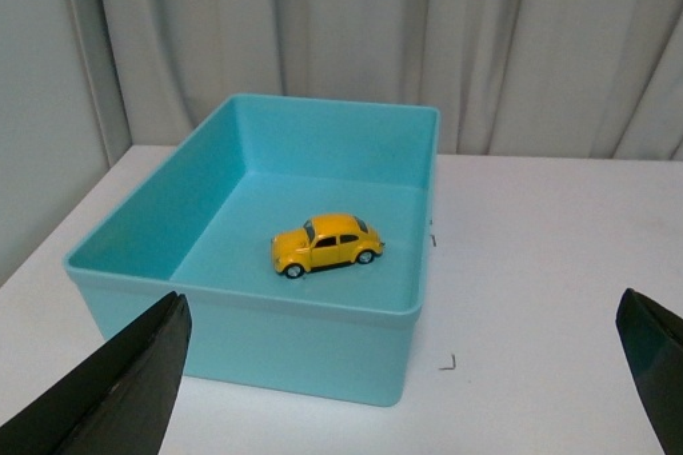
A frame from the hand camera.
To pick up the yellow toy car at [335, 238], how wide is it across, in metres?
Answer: Approx. 0.047 m.
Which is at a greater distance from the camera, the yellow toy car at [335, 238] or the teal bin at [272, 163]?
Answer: The teal bin.
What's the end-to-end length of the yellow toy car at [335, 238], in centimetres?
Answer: Approx. 9.9 cm.
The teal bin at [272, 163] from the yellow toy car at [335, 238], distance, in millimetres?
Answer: Approx. 190 mm.
